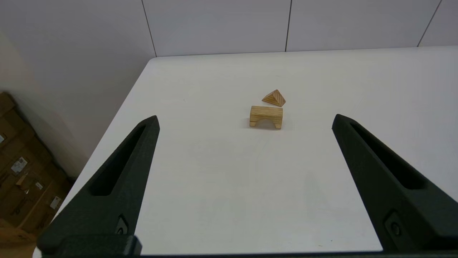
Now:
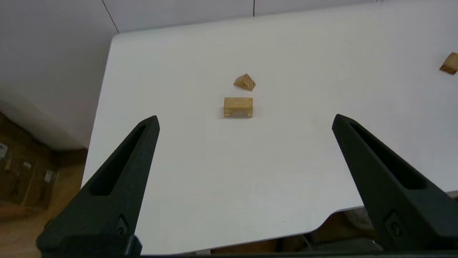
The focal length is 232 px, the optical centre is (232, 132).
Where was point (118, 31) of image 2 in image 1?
[156, 55]
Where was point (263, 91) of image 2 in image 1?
[294, 108]
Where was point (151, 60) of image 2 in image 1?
[182, 77]
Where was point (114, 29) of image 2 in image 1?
[153, 54]
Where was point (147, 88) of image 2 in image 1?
[173, 97]
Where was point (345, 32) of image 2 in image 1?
[379, 67]
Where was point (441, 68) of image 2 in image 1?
out of view
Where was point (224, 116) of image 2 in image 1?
[250, 125]
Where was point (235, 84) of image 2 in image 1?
[264, 99]
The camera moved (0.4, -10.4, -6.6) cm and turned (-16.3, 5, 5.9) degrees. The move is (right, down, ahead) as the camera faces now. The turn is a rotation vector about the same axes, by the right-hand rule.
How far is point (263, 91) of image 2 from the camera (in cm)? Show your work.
In image 1: (294, 108)
Lens distortion: small
Without the rotation = (294, 108) rotated by (16.3, -5, -5.9) degrees = (270, 33)
Disparity in y = 33 - 91 = -58 px
Pixels from centre = 33 - 132 = -99 px
Depth = (focal length · move down - pixels from centre · move ahead) / disparity = (232 · (-10.4) - (-99) · (-6.6)) / (-58) = (-2412.8 - 653.4) / (-58) = -3066.2 / (-58) = 52.9 cm
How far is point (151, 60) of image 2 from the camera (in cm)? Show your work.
In image 1: (182, 77)
Lens distortion: small
Without the rotation = (182, 77) rotated by (16.3, -5, -5.9) degrees = (143, 5)
Disparity in y = 5 - 60 = -55 px
Pixels from centre = 5 - 132 = -127 px
Depth = (focal length · move down - pixels from centre · move ahead) / disparity = (232 · (-10.4) - (-127) · (-6.6)) / (-55) = (-2412.8 - 838.2) / (-55) = -3251 / (-55) = 59.1 cm
